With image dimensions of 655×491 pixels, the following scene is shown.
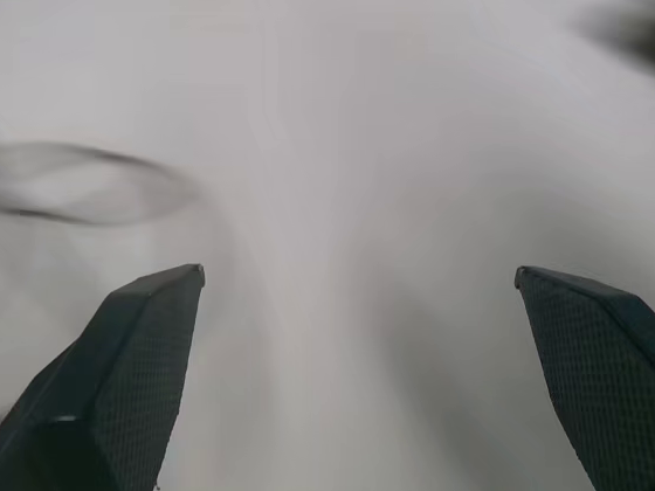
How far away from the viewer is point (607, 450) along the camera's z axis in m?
0.071

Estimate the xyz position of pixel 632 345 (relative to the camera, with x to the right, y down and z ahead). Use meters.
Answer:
(0.044, 0.015, 0.067)

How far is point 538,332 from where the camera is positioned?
9.5 cm

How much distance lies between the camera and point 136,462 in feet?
0.216

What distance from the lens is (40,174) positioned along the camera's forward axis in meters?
0.281

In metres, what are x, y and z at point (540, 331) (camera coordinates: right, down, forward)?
(0.043, 0.017, 0.094)

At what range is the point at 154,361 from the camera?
0.073 meters

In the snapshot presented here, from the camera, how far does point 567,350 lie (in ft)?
0.274

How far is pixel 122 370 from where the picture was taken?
0.206 ft

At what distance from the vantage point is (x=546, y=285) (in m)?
0.092

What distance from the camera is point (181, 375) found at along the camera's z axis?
8.8cm

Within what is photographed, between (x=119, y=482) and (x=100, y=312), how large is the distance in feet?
0.081

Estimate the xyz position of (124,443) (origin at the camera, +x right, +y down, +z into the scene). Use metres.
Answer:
(-0.028, 0.028, 0.063)
